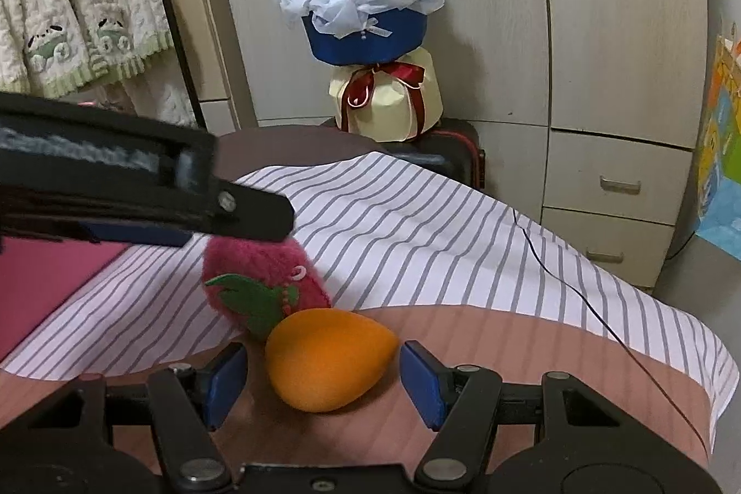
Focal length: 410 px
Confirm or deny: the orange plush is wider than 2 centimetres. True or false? true
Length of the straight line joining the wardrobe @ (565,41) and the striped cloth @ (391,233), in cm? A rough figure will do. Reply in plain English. Best guess: 67 centimetres.
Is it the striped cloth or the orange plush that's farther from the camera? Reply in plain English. My answer is the striped cloth.
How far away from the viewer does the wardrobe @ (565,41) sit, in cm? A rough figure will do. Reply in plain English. 60 centimetres from the camera.
